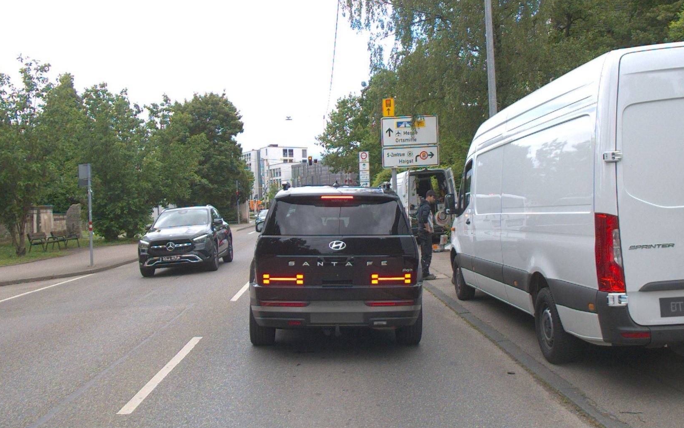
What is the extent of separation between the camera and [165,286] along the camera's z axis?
13701mm

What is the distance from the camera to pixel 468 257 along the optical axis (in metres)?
10.1

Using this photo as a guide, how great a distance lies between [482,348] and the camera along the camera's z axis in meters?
7.32

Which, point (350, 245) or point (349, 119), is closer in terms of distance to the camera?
point (350, 245)

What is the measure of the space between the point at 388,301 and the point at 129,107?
32271 mm

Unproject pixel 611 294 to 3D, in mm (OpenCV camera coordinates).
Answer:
(2019, 577, 5096)

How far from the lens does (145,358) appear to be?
6918 mm

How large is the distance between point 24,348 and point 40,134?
16461mm

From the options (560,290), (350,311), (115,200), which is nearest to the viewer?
(560,290)

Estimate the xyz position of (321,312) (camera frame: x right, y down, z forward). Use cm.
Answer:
(-21, 92, 665)

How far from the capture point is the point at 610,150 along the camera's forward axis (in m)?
5.14

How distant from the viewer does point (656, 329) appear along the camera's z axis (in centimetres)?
500

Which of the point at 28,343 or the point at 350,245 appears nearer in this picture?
the point at 350,245

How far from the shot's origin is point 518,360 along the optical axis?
6769 mm

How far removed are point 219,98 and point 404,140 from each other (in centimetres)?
4082

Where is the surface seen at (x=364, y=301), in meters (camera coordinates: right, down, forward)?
(0.22, 0.82, 6.63)

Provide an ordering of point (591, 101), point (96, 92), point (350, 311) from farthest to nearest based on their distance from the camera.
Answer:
1. point (96, 92)
2. point (350, 311)
3. point (591, 101)

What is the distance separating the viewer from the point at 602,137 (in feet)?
17.3

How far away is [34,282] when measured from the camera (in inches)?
675

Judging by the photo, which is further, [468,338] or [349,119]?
[349,119]

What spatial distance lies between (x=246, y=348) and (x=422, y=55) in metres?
17.1

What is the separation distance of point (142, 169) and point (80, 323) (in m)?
25.2

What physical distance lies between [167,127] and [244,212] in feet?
136
